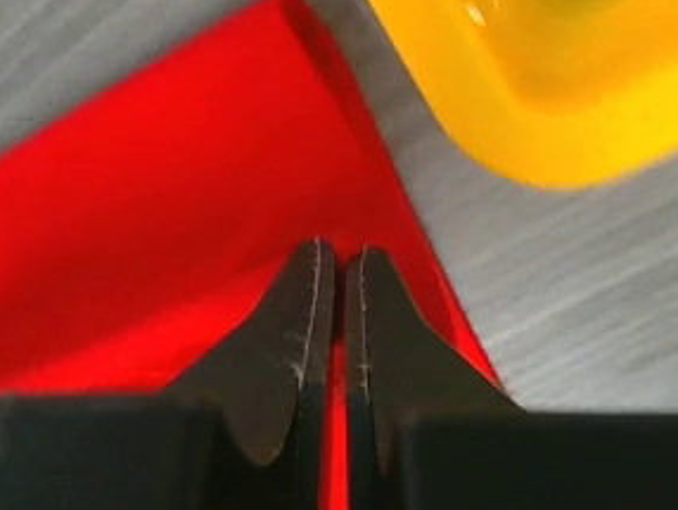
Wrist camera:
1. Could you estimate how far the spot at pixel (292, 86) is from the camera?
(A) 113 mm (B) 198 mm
B
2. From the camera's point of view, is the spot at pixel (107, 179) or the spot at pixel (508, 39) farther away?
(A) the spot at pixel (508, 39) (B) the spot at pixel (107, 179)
B
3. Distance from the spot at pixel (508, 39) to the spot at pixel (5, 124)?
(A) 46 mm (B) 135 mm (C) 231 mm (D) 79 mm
B
